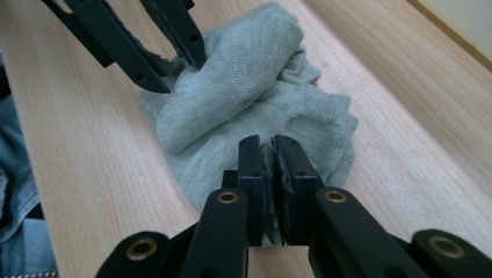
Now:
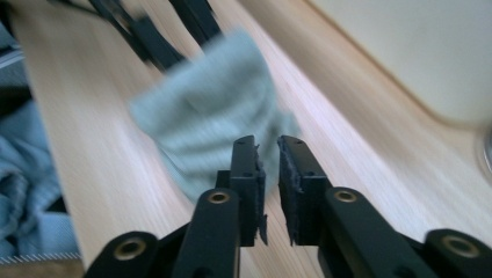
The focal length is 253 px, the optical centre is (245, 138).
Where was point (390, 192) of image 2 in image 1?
[471, 211]
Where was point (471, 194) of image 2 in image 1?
out of view
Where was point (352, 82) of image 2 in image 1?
[411, 56]
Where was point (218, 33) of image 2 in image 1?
moved
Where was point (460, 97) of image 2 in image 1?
out of view
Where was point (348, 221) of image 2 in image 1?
on the gripper
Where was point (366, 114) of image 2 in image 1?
[432, 100]
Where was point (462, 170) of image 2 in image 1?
out of view
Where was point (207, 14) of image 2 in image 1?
moved
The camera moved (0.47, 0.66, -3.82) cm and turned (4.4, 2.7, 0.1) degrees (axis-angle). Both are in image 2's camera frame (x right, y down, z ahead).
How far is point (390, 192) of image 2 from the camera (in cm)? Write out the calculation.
Match in image 1: (471, 211)
Lens distortion: small
Corrected for the turn = (471, 211) rotated by (-4.4, -2.7, -0.1) degrees = (456, 229)
Parallax in x = 456 - 390 = 66 px
Pixels from centre = 456 - 245 = 211 px
Depth = (focal length * move right - pixels from centre * move ahead) / parallax = (253 * 0.47 - 211 * (-3.82)) / 66 = (118.91 - (-806.02)) / 66 = 924.93 / 66 = 14.0 cm
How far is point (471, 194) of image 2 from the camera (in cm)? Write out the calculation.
Match in image 1: out of view, so can't triangulate
Depth ≈ 13.7 cm
